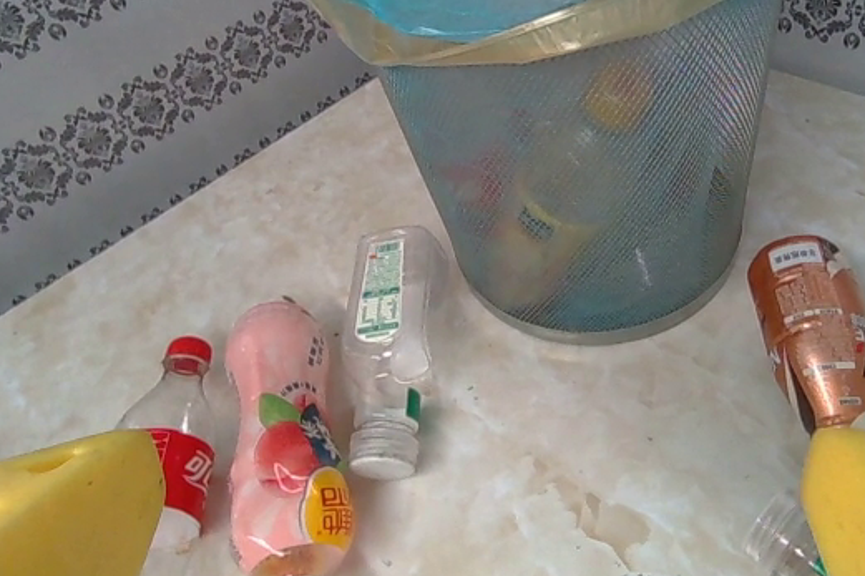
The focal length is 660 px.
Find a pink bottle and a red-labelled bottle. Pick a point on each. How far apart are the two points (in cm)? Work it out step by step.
Pink bottle: at (291, 507), depth ≈ 33.3 cm
Red-labelled bottle: at (173, 409), depth ≈ 41.1 cm
Difference in the image plane ≈ 10.1 cm
Depth difference = 41.1 − 33.3 = 7.8 cm
Total distance = √(difference in the image plane² + depth difference²) = √(10.1² + 7.8²) = 12.8 cm
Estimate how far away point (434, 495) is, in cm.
38.7
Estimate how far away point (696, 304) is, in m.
0.438
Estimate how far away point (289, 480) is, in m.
0.342
